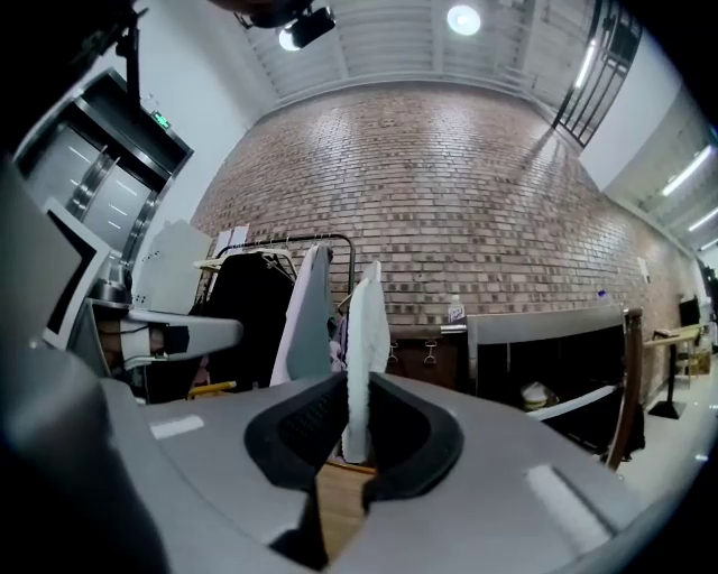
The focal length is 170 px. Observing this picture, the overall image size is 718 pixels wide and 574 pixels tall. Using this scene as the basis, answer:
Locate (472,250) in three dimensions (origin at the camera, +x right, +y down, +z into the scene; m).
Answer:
(0.681, -0.218, 0.903)

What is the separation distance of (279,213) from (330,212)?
48.3cm

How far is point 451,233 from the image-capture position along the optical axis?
0.959m

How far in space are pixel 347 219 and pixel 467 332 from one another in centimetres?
102.1

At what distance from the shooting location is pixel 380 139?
1.374 meters

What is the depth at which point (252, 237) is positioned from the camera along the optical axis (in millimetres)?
1293

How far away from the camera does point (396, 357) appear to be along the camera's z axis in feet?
1.447

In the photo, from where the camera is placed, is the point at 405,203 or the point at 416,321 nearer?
the point at 416,321

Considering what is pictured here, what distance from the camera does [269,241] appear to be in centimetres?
92.3

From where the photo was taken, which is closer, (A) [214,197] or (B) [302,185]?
(B) [302,185]

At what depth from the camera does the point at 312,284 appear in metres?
0.534

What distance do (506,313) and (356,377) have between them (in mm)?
1057

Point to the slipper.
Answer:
(366, 332)

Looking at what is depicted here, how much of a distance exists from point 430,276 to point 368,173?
0.991m

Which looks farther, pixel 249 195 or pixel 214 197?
pixel 214 197

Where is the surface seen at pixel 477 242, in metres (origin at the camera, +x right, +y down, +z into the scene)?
(0.726, -0.272, 0.911)

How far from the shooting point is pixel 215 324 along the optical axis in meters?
0.112

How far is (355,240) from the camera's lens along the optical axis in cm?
107.4
